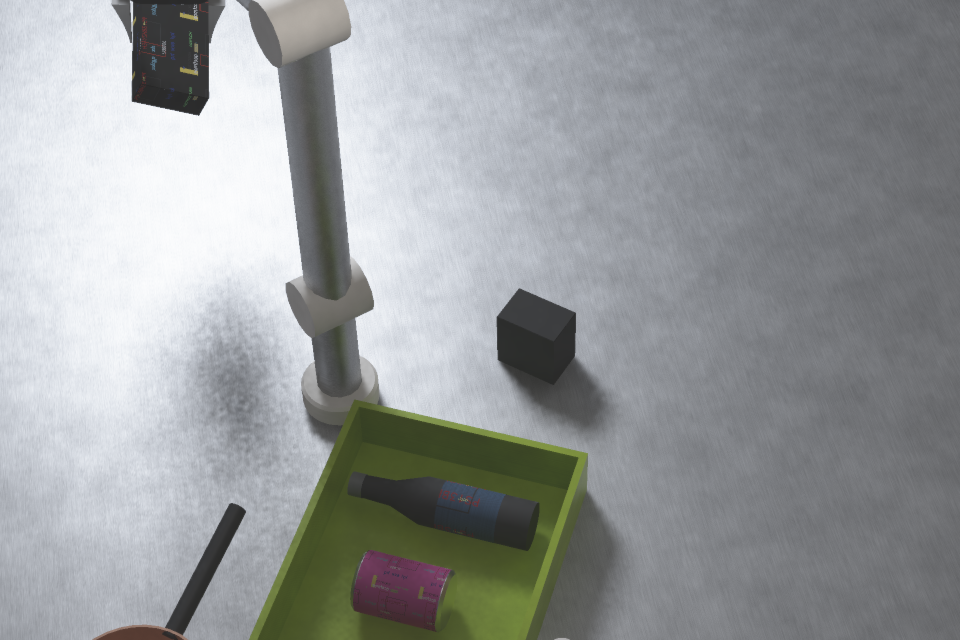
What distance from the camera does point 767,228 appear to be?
2.758 meters

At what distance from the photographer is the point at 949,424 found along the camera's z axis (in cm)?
253.0

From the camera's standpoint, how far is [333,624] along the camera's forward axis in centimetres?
235.3

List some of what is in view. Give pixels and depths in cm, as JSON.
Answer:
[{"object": "box", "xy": [536, 336], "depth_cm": 253.0}]

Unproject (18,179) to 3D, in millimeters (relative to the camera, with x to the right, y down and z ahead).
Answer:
(-658, -200, 2850)

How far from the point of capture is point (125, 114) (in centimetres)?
293.3

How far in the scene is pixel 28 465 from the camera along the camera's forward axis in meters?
2.518

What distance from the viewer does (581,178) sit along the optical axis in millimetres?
2828

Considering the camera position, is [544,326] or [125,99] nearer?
[544,326]

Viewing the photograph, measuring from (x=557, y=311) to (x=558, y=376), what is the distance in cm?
9.2

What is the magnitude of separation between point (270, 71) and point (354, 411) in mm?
727

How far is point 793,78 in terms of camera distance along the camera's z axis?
2.954 m

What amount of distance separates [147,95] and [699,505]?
861 mm

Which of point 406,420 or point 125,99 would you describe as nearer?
point 406,420

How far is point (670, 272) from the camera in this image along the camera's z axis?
106.63 inches

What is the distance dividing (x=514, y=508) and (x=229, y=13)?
1071 mm

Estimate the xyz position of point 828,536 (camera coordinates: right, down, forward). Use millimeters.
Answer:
(422, 262, 2423)

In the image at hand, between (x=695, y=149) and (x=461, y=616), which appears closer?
(x=461, y=616)
